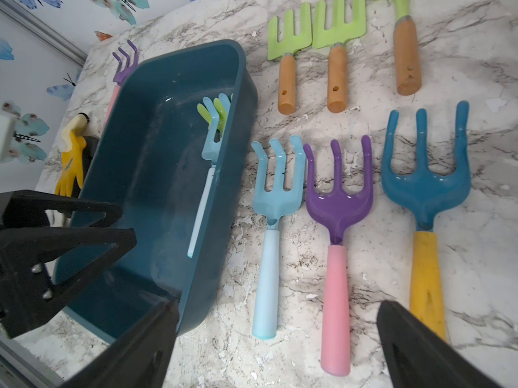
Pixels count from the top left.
wrist-cam fingertip alignment to the wooden handle seen at (404,35): 14.4 centimeters to the right, then 12.5 centimeters up.
sideways move to the blue fork seen at (426,191): 14.2 centimeters to the right.
gripper lateral delta to the light blue hand rake seen at (275,204): 0.3 centimeters to the right.
the wooden handle seen at (404,35) distance along gripper axis: 22.3 centimeters.
